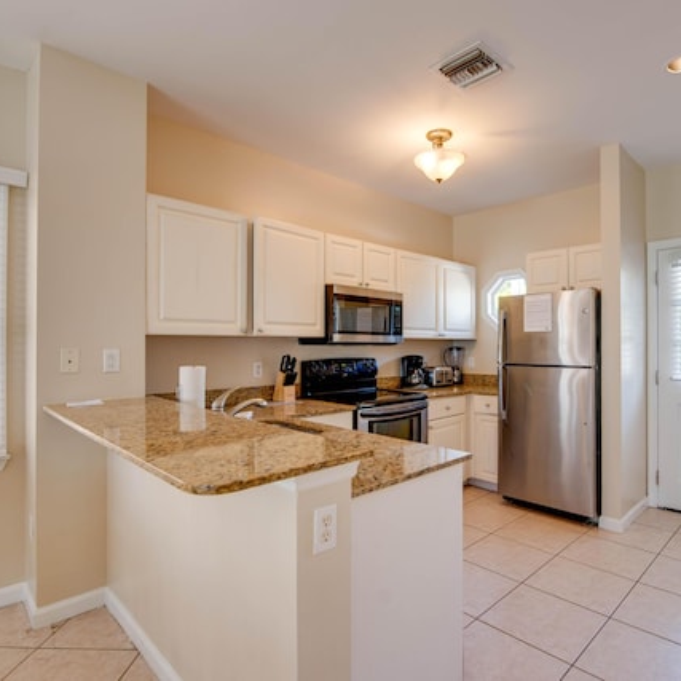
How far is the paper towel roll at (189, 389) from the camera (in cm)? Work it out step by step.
Opposite edges: (199, 365), (199, 407)
Physical size ≈ 20.1 cm
Size in the image = 407 - 365 = 42 px
Focal length ≈ 460 px
Depth = focal length × physical size / size in the image = 460 × 20.1 / 42 = 220.1 cm
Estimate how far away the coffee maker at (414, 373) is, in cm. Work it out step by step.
Opposite edges: (412, 354), (412, 387)
Physical size ≈ 31.8 cm
Size in the image = 387 - 354 = 33 px
Depth = focal length × physical size / size in the image = 460 × 31.8 / 33 = 443.3 cm
